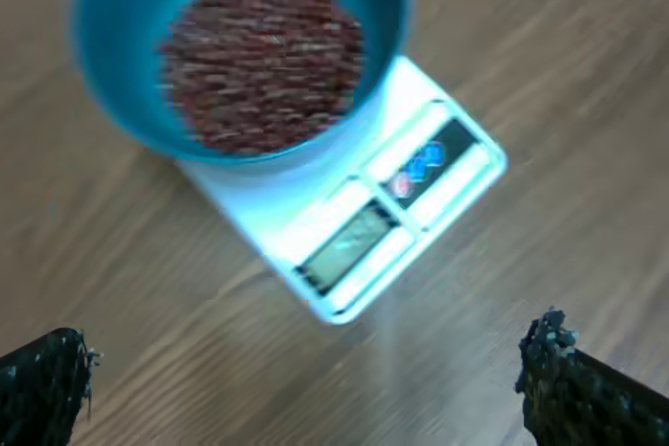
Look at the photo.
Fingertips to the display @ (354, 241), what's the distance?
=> approx. 18.5 cm
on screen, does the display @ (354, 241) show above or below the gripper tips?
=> above
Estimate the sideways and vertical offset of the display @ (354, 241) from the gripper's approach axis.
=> right by 2.7 cm / down by 7.6 cm
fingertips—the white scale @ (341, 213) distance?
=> approx. 18.7 cm
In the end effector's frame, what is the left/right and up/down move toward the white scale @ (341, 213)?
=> right by 1.9 cm / down by 6.1 cm
